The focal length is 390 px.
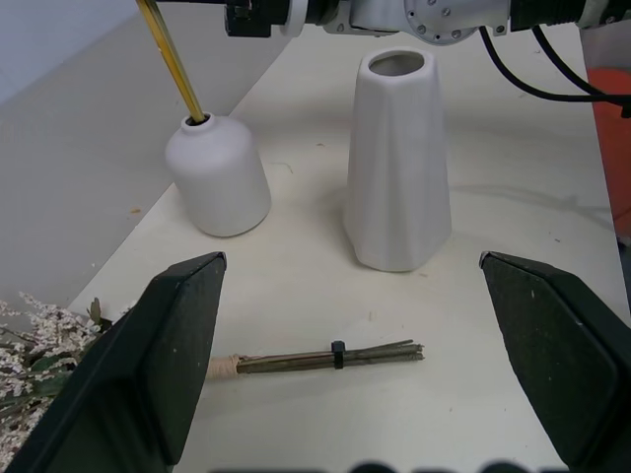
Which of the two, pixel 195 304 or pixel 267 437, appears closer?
pixel 195 304

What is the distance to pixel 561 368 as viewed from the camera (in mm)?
71

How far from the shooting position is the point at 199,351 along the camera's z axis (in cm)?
8.1

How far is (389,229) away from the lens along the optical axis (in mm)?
252

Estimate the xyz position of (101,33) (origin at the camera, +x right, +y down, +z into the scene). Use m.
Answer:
(-0.386, -0.368, 0.684)

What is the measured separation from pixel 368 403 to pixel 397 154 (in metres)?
0.145

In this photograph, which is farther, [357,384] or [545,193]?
[545,193]

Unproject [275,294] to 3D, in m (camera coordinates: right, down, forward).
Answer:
(-0.030, 0.040, 0.286)

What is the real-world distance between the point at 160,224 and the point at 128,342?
312mm

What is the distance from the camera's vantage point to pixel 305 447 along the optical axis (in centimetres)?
21.5

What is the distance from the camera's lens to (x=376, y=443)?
0.694ft

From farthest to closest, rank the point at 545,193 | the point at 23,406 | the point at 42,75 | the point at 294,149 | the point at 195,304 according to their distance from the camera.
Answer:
the point at 42,75 → the point at 294,149 → the point at 545,193 → the point at 23,406 → the point at 195,304

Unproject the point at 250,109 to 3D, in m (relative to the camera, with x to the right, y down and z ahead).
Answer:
(-0.078, -0.153, 0.459)

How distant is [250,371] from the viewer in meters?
0.230

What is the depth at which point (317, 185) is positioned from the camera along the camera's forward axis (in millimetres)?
357

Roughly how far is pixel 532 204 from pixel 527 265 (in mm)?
260

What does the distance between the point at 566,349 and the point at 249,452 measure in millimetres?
198

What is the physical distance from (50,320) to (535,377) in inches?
9.88

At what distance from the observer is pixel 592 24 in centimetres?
25.1

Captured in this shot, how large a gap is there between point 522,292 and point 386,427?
16.2 centimetres

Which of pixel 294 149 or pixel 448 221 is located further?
pixel 294 149

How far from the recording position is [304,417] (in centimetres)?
22.6

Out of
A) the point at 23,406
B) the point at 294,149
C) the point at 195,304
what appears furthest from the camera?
the point at 294,149
